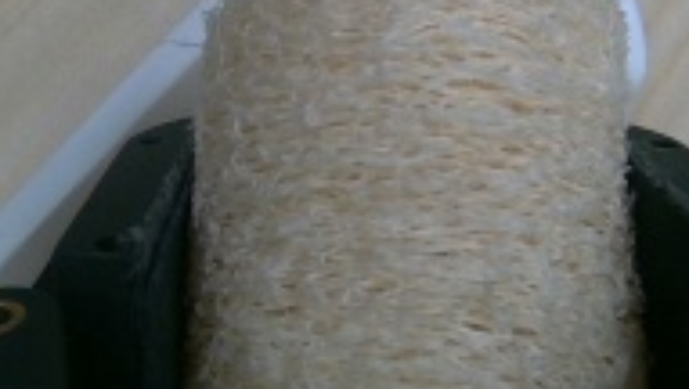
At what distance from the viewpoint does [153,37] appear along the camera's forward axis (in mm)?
136

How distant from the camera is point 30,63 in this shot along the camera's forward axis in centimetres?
13.4

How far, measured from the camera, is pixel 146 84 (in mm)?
118

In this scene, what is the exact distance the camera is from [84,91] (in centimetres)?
13.3

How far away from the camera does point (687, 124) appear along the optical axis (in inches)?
5.16

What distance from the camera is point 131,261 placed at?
6.8 centimetres

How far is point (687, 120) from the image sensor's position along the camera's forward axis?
131mm

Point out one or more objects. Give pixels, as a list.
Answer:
- loofah roll [413,239]

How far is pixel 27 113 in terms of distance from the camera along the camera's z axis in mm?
132
